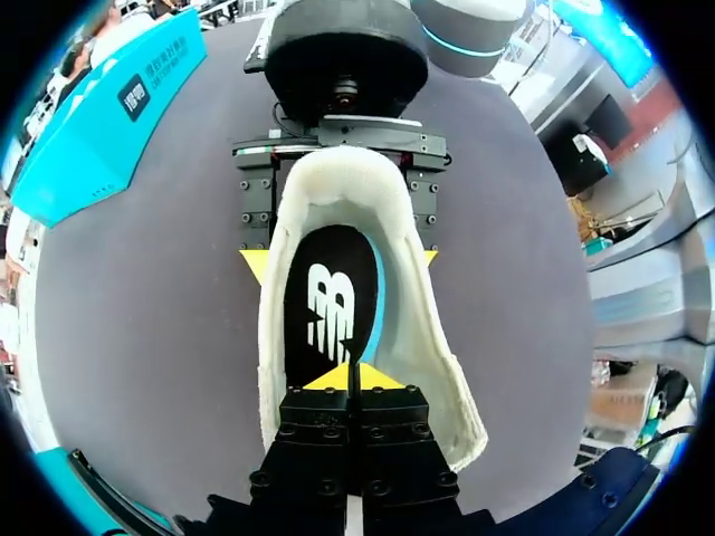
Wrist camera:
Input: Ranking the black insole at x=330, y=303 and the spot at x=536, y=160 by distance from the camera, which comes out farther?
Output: spot at x=536, y=160
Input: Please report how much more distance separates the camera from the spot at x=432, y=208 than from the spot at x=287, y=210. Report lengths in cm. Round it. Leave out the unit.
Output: 5
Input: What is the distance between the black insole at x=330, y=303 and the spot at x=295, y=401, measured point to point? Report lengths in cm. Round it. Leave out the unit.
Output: 5
